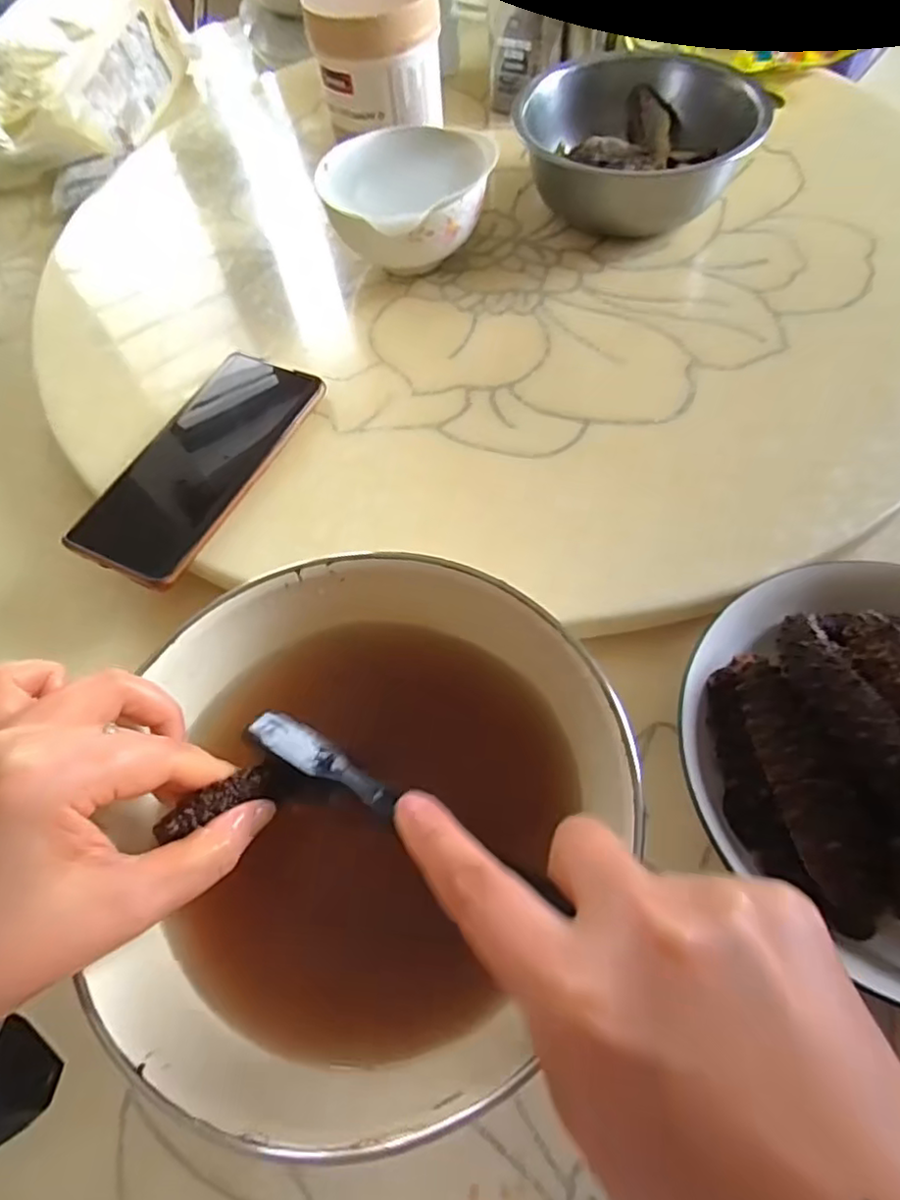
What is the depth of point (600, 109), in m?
0.396
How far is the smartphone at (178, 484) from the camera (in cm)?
36.4
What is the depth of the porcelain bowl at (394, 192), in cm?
41.8
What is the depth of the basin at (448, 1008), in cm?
25.6
